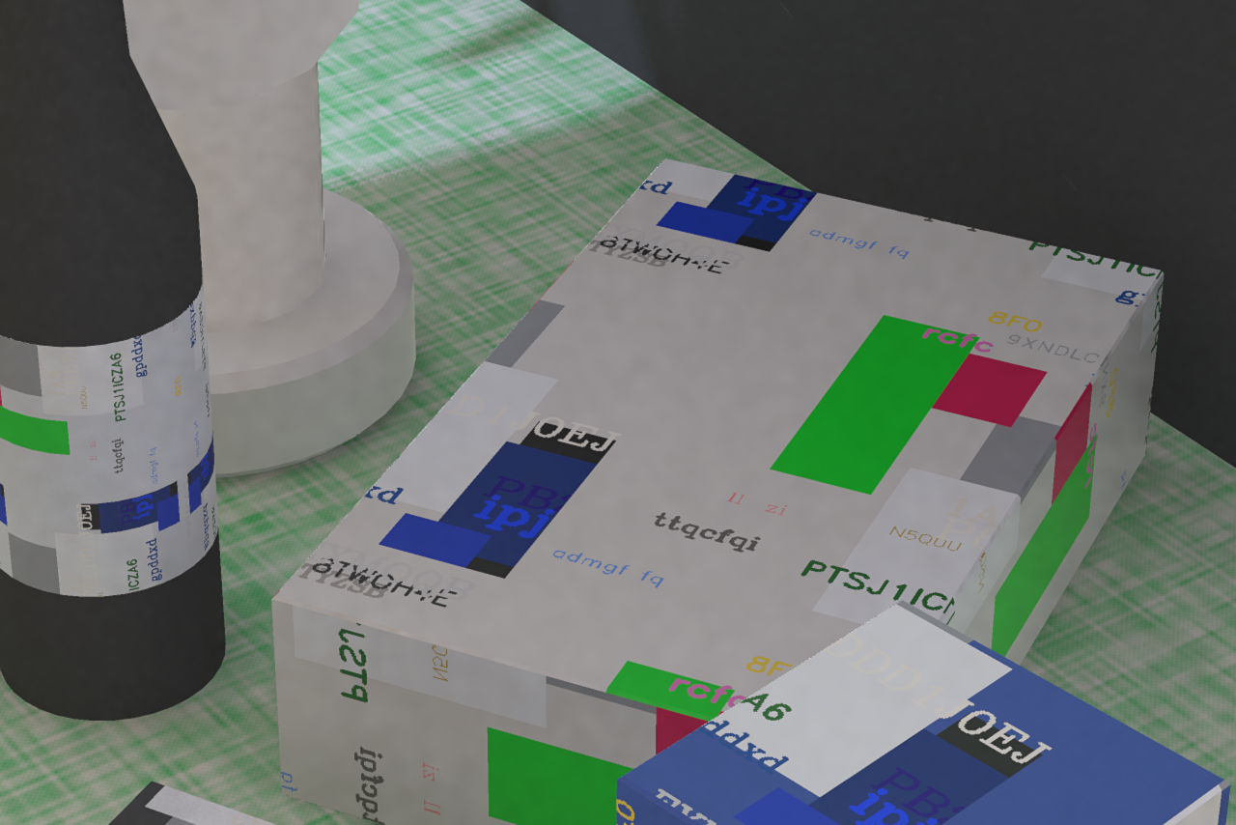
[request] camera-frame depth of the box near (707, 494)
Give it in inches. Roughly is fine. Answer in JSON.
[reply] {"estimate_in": 38}
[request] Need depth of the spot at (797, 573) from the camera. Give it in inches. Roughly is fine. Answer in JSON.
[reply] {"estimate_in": 37}
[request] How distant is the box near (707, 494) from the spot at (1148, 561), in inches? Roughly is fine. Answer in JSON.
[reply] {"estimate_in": 6}
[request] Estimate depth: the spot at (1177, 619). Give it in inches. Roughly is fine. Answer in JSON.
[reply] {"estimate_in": 40}
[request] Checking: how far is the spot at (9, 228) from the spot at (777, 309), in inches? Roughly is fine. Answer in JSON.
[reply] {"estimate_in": 9}
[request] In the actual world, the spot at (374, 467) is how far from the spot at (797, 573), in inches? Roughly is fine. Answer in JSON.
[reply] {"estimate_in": 7}
